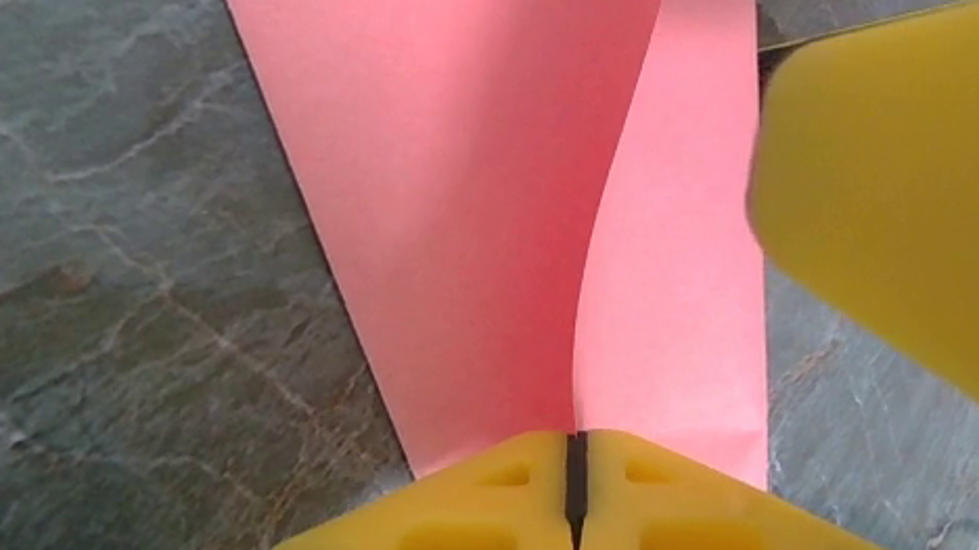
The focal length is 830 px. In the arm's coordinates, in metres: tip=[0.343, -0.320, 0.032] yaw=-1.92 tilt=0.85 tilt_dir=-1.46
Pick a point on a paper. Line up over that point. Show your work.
Paper: pixel (492, 126)
Going straight down, the gripper lands at: (483, 431)
Offset right in the picture ~ 0.002 m
Offset up in the picture ~ 0.039 m
Picture right, in the arm's axes = (cos(yaw), sin(yaw)) = (cos(-1.92), sin(-1.92)) = (-0.342, -0.940)
Picture up, in the arm's axes = (-sin(yaw), cos(yaw)) = (0.940, -0.342)
Move = offset right * picture right + offset up * picture up = 0.002 * (-0.342, -0.940) + 0.039 * (0.940, -0.342) = (0.036, -0.015) m
New position = tip + move = (0.343, -0.320) + (0.036, -0.015) = (0.379, -0.335) m
Distance to move = sqrt(0.036**2 + (-0.015)**2) = 0.039 m
Lined up already (within 0.02 m)? 0.039 >= 0.02, so no
